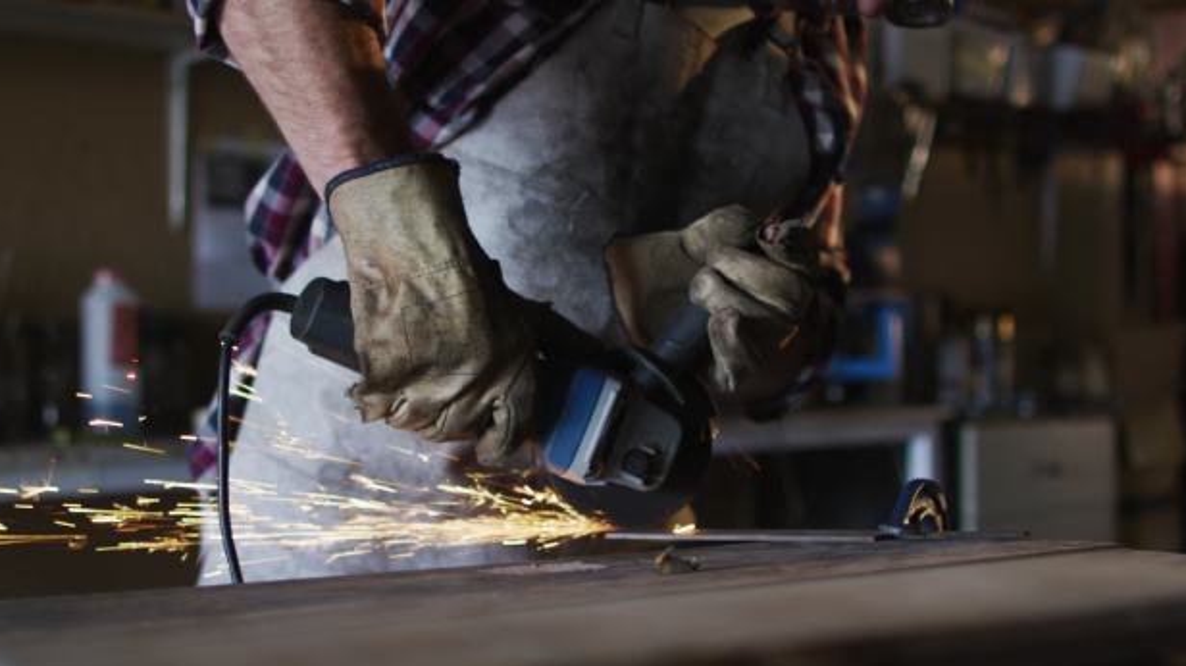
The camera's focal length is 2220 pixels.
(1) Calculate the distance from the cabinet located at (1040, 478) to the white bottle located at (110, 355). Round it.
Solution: 172 cm
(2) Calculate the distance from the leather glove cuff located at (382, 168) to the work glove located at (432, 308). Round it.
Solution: 10 cm
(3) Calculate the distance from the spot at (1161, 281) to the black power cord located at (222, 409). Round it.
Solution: 413 cm
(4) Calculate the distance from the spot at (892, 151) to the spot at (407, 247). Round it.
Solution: 293 cm
